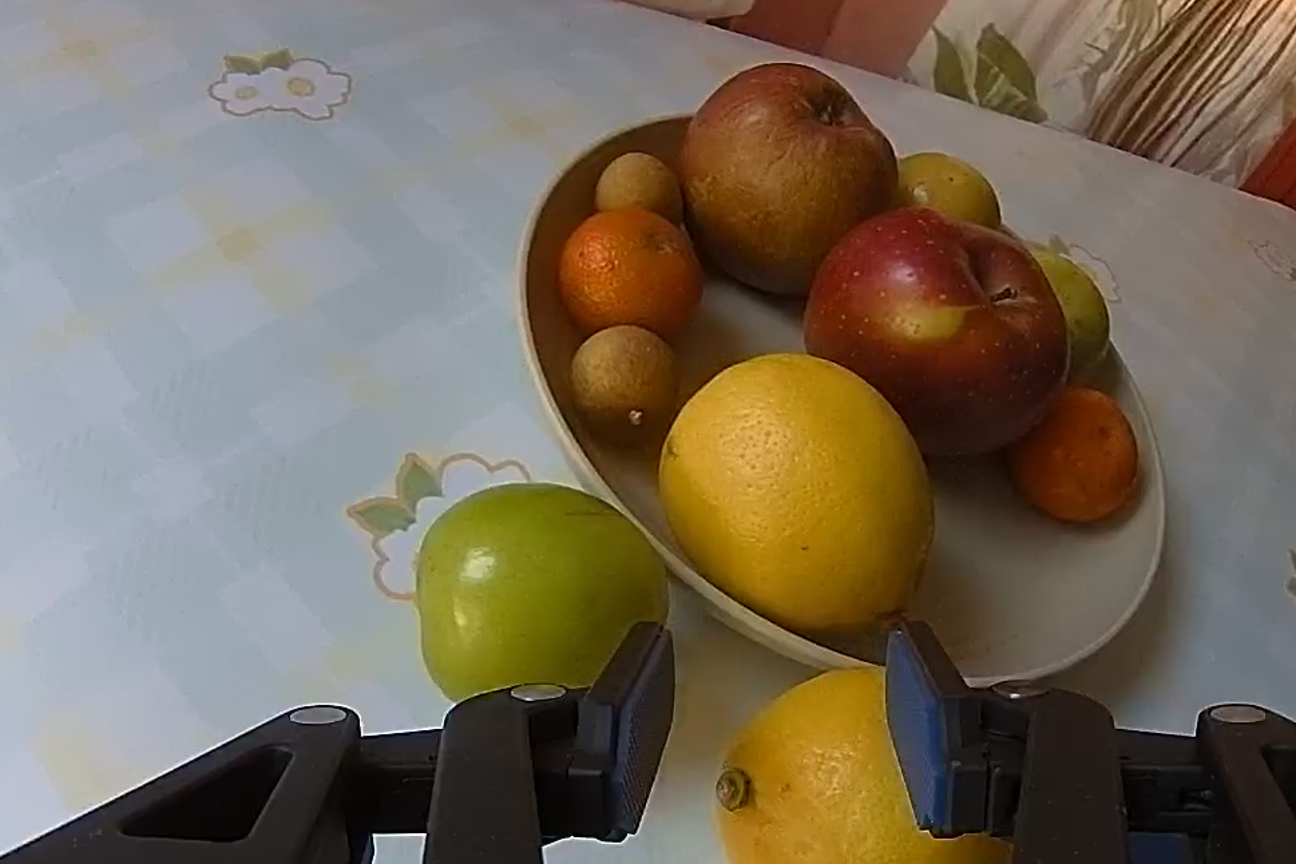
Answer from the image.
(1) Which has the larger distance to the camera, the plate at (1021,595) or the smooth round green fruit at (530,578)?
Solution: The plate.
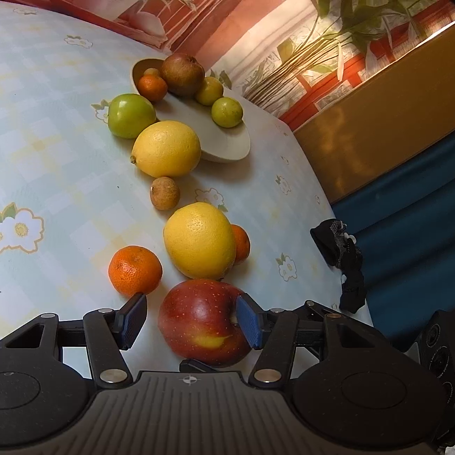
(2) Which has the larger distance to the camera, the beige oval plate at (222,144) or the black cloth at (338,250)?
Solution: The black cloth.
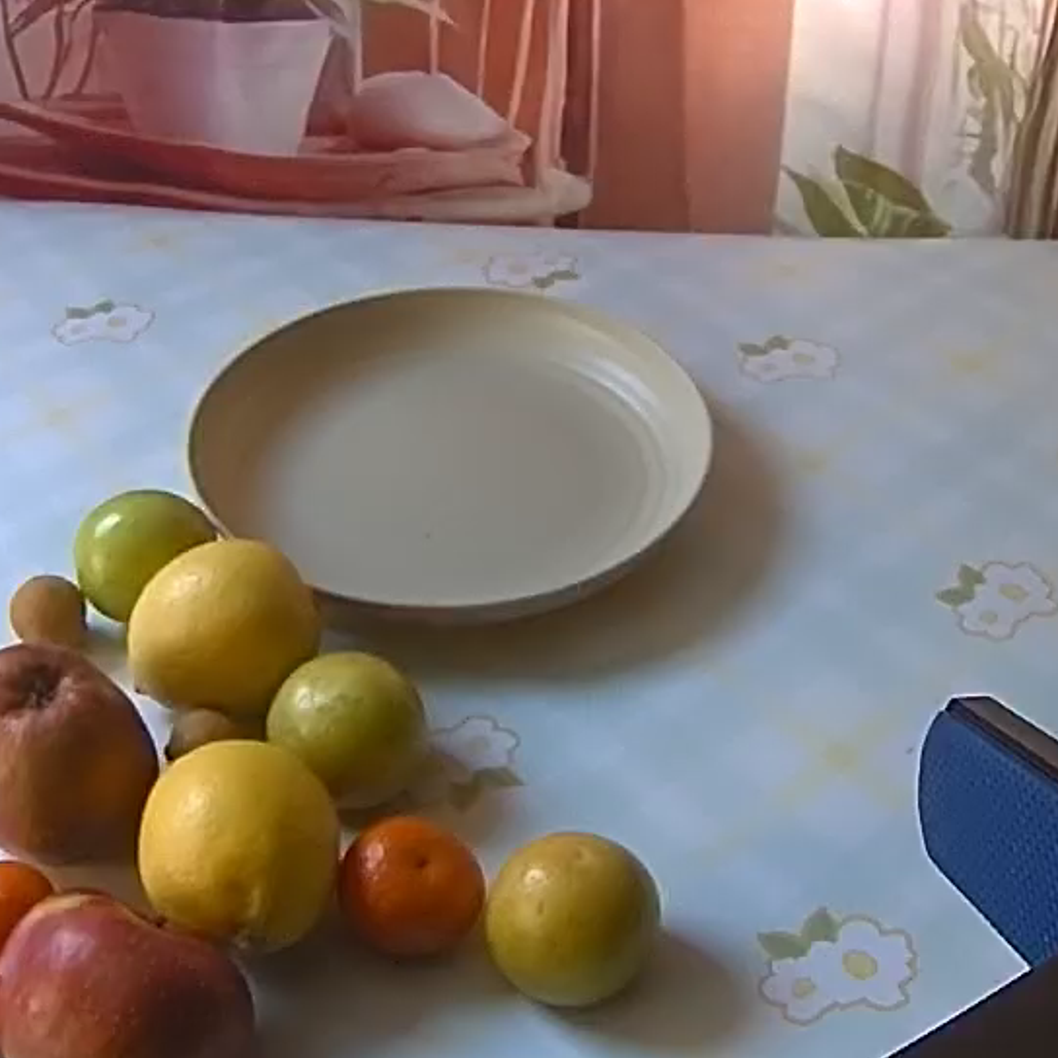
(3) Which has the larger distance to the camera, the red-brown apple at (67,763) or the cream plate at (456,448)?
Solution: The cream plate.
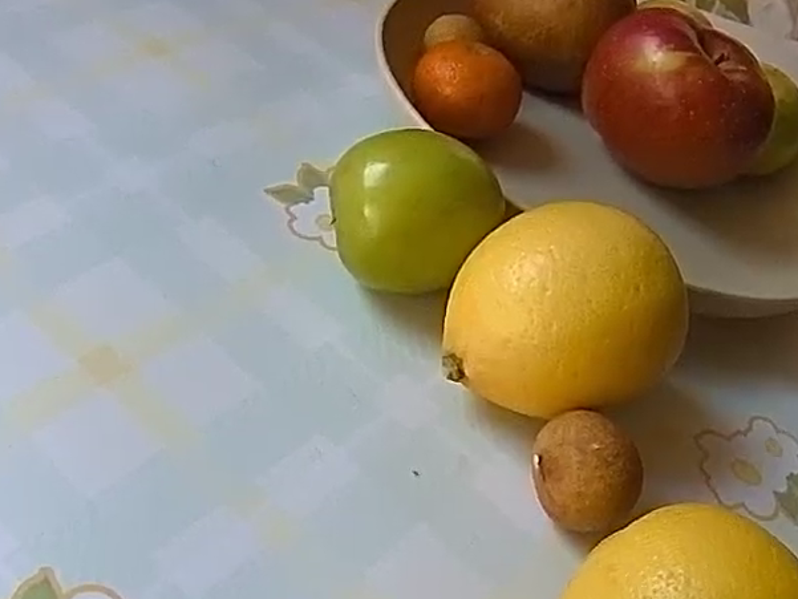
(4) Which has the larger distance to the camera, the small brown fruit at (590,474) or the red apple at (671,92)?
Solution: The red apple.
